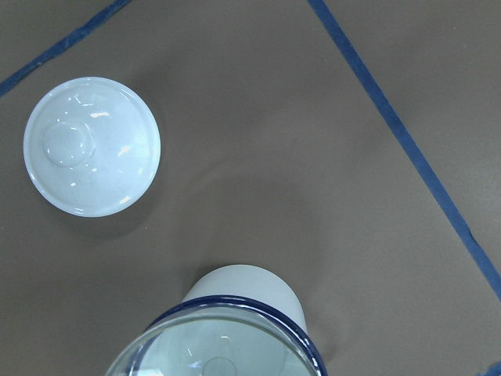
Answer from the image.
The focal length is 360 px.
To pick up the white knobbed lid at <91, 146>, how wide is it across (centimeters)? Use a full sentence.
A gripper closing on the white knobbed lid at <91, 146> needs an opening of about 10.6 cm.
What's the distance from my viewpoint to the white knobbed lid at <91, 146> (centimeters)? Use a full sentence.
The photo places the white knobbed lid at <91, 146> at a depth of 25.2 cm.
